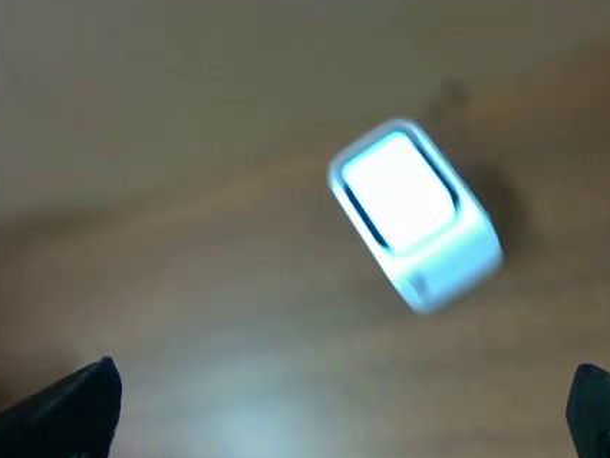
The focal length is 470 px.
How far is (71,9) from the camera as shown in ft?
1.371

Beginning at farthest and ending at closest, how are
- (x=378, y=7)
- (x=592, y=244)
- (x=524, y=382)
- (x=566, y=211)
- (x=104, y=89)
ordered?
1. (x=104, y=89)
2. (x=378, y=7)
3. (x=566, y=211)
4. (x=592, y=244)
5. (x=524, y=382)

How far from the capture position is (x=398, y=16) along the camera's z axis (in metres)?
0.414

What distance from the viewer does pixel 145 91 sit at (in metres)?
0.494

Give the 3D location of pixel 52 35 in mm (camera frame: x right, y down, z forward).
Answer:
(-230, -178, 440)

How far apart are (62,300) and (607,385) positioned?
689 mm

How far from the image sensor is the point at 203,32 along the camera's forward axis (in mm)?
432

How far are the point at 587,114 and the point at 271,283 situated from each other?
35.0 cm

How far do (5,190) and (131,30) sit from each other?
335 millimetres

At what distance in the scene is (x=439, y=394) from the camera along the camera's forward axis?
356 millimetres

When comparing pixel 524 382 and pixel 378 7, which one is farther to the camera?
pixel 378 7

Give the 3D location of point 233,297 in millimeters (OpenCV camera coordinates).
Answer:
(-75, 73, 508)

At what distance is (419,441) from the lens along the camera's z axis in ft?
1.138

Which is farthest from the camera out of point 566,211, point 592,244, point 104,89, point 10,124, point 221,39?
point 10,124

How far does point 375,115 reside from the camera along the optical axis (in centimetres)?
51.7

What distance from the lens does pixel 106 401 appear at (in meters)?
0.095

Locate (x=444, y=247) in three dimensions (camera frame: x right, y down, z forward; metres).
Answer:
(0.107, 0.014, 0.349)

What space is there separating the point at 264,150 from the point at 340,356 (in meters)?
0.270

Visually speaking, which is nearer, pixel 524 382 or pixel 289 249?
pixel 524 382

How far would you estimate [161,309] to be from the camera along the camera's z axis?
0.553 metres

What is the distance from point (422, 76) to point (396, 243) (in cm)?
20.6

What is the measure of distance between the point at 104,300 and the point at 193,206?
0.530ft

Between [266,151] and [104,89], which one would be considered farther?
[266,151]
